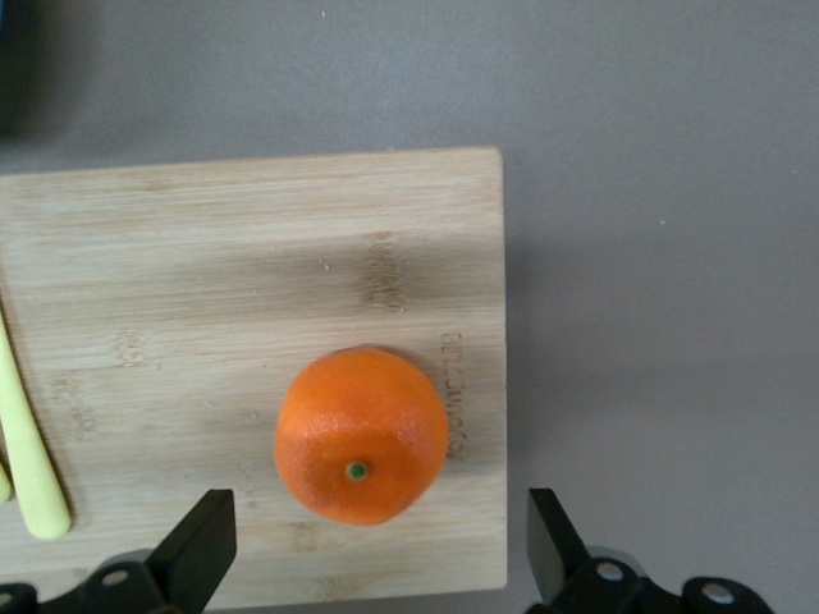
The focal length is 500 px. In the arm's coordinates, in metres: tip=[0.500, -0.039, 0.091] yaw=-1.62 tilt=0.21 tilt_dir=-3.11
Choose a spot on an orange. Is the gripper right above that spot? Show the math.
Orange: at (362, 429)
Spot straight below the gripper: (385, 453)
Error right in the image ≈ -0.008 m
Error up in the image ≈ 0.010 m
Image right, in the arm's axes = (cos(yaw), sin(yaw)) = (cos(-1.62), sin(-1.62)) = (-0.049, -0.999)
Image up, in the arm's axes = (-sin(yaw), cos(yaw)) = (0.999, -0.049)
Move = error right × image right + error up × image up = -0.008 × (-0.049, -0.999) + 0.010 × (0.999, -0.049) = (0.010, 0.008) m
Goal = tip + move = (0.500, -0.039) + (0.010, 0.008) = (0.510, -0.031) m
Distance to move = √(0.010² + 0.008²) = 0.013 m
Lined up (within 0.02 m)? 0.013 < 0.02, so yes
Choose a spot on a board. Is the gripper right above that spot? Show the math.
Board: at (172, 293)
Spot straight below the gripper: (385, 453)
Error right in the image ≈ -0.099 m
Error up in the image ≈ 0.051 m
Image right, in the arm's axes = (cos(yaw), sin(yaw)) = (cos(-1.62), sin(-1.62)) = (-0.049, -0.999)
Image up, in the arm's axes = (-sin(yaw), cos(yaw)) = (0.999, -0.049)
Move = error right × image right + error up × image up = -0.099 × (-0.049, -0.999) + 0.051 × (0.999, -0.049) = (0.056, 0.096) m
Goal = tip + move = (0.500, -0.039) + (0.056, 0.096) = (0.556, 0.057) m
Distance to move = √(0.056² + 0.096²) = 0.111 m
Lined up (within 0.02 m)? 0.111 ≥ 0.02, so no
